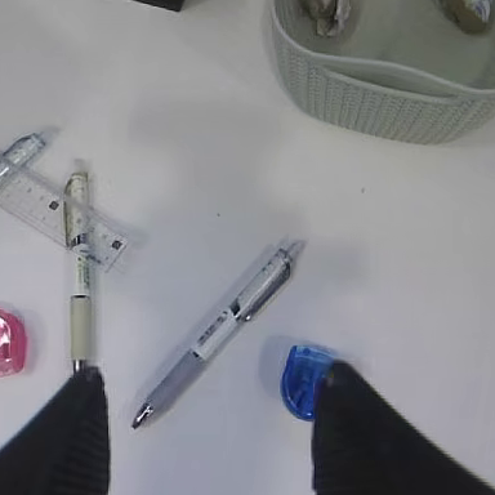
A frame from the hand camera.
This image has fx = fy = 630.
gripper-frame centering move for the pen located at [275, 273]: right: 5 cm; down: 10 cm
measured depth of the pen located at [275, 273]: 39 cm
